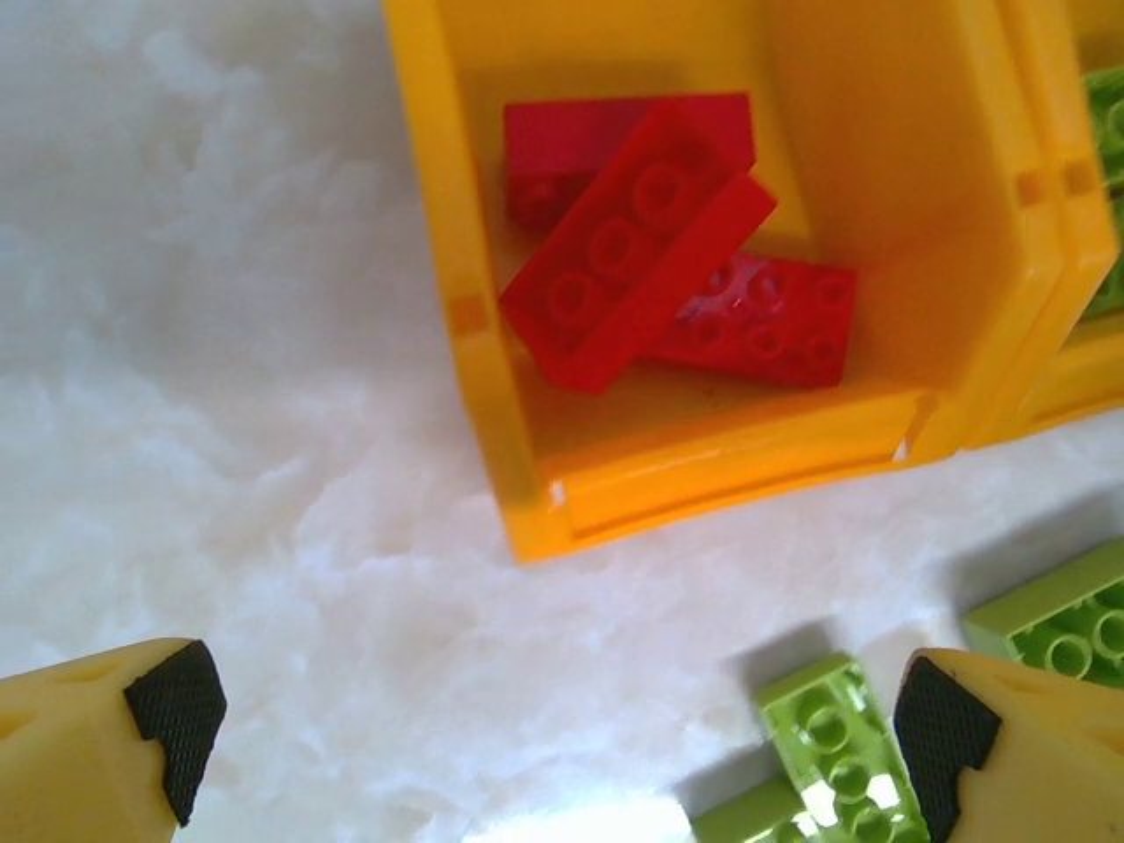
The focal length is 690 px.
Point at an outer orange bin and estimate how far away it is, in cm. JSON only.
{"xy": [907, 167], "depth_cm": 15.8}
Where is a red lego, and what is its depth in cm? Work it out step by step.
Position in the image: (670, 209)
Opposite edges: (535, 356), (719, 151)
Span in pixels = √((719 − 535)² + (356 − 151)²) = 275 px
Actual span ≈ 6.4 cm
Distance = focal length × actual span ÷ span in pixels = 690 × 6.4 ÷ 275 = 16.1 cm
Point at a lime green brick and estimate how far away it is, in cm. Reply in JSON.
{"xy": [1059, 624], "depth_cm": 19.7}
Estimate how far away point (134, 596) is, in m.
0.197
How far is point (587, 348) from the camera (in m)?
0.168
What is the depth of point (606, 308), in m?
0.167
